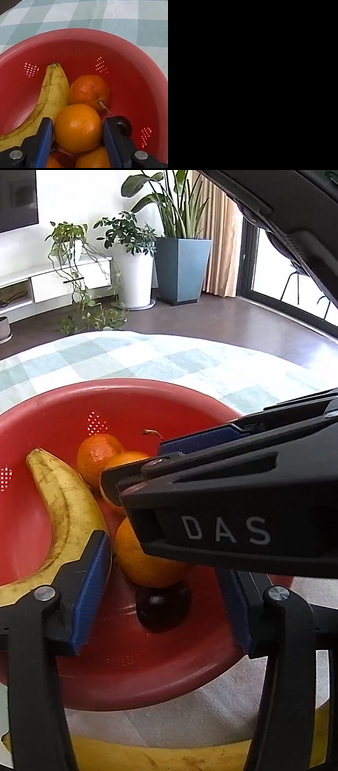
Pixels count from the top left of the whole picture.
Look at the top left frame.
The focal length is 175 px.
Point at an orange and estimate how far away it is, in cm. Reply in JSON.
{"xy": [78, 127], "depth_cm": 11.0}
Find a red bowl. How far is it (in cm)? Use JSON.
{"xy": [161, 80], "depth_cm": 11.0}
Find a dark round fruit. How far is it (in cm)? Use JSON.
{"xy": [125, 125], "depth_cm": 13.0}
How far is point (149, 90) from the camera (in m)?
0.115
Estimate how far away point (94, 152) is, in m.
0.116
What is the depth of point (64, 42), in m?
0.165
